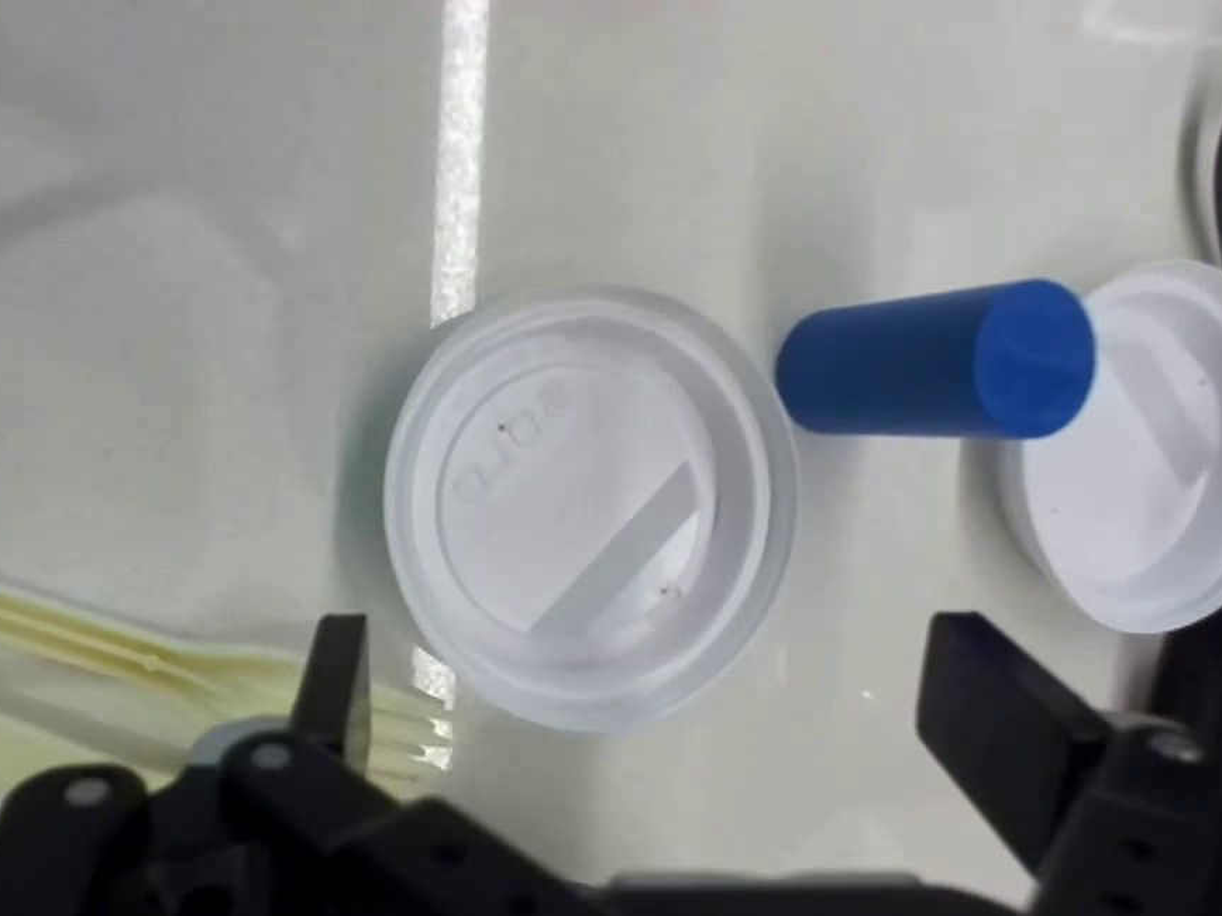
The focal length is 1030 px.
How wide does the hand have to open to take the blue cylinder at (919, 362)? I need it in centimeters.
It measures about 2.8 centimeters.
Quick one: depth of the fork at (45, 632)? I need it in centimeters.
Roughly 20.0 centimeters from the viewpoint.
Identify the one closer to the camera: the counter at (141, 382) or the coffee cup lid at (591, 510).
The counter is nearer the lens.
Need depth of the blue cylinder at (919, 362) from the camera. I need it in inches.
The blue cylinder at (919, 362) sits about 7.8 inches away.
